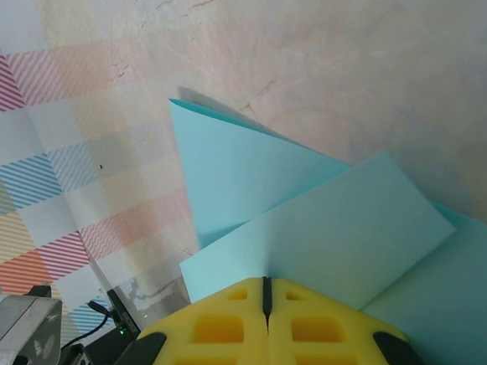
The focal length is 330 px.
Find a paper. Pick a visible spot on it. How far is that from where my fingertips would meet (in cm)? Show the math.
Where the fingertips would meet: at (269, 296), depth: about 9.3 cm
Paper: at (344, 239), depth: about 6.4 cm
Forward = object depth - fingertip depth = 6.4 - 9.3 = -2.9 cm
Right of the fingertips: about 1.4 cm
Down from the fingertips: about -2.2 cm
Total distance = sqrt(forward^2 + right^2 + down^2) = sqrt((-2.9)^2 + 1.4^2 + (-2.2)^2) = 3.9 cm
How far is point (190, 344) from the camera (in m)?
0.061
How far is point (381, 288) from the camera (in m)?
0.062
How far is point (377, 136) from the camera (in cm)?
5.1
